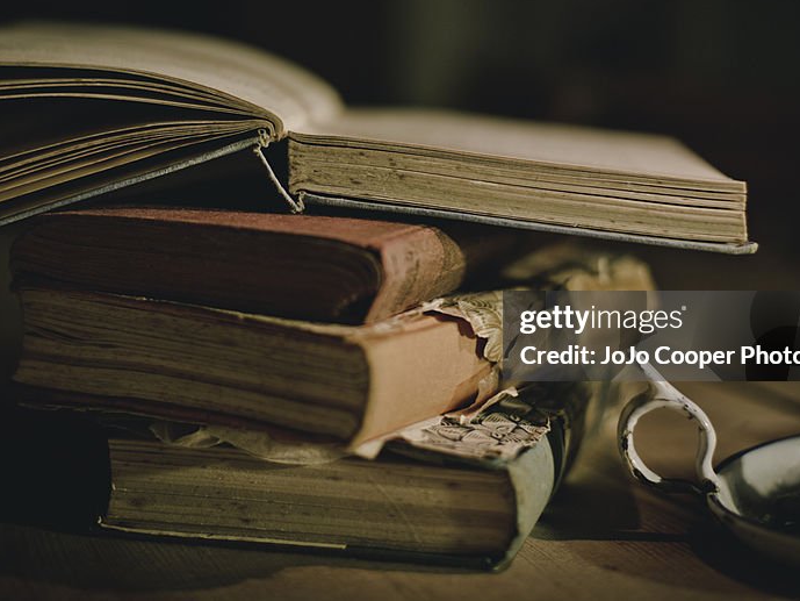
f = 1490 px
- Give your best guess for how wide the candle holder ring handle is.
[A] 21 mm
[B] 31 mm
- B
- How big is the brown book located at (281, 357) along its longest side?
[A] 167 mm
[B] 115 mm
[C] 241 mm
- A
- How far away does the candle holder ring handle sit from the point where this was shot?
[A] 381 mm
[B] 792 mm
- A
